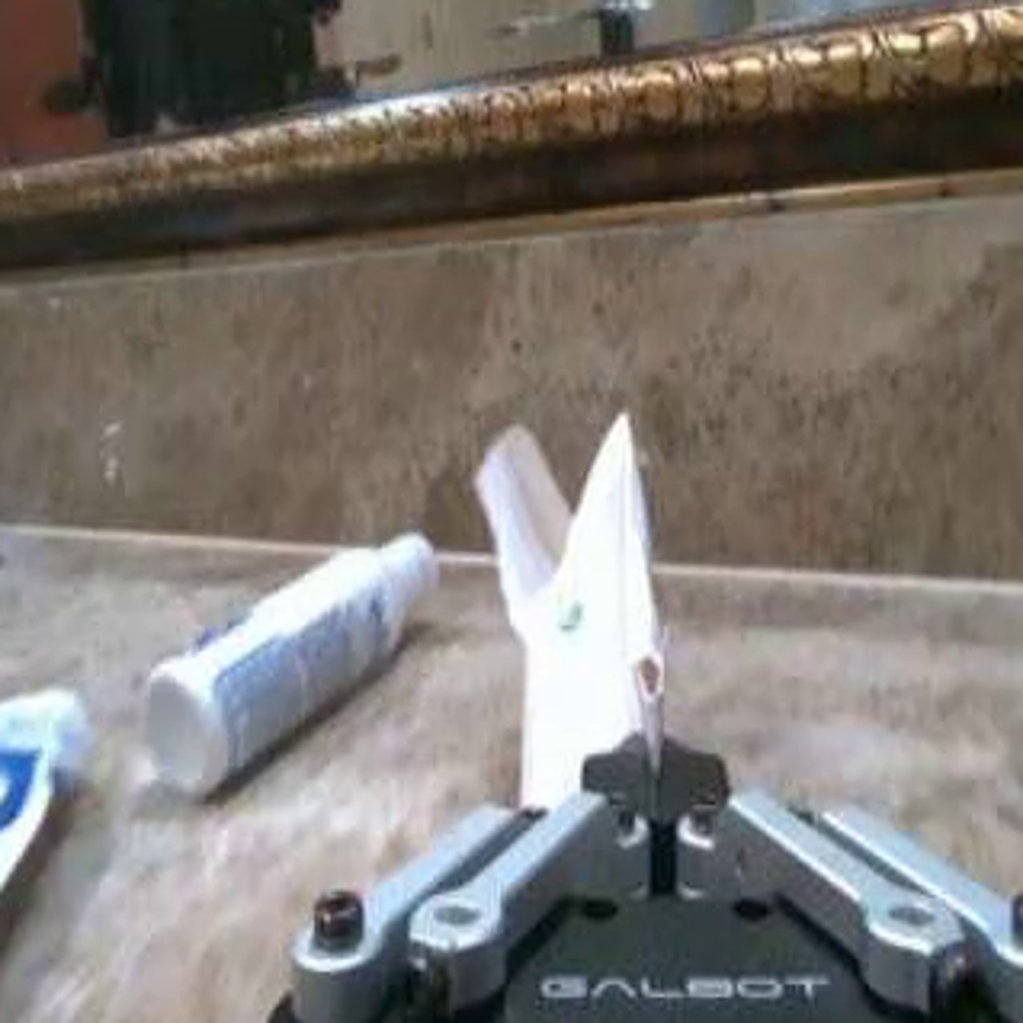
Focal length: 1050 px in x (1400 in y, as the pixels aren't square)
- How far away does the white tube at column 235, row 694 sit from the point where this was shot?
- About 0.367 m from the camera.
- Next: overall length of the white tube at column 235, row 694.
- Looks like 0.136 m.
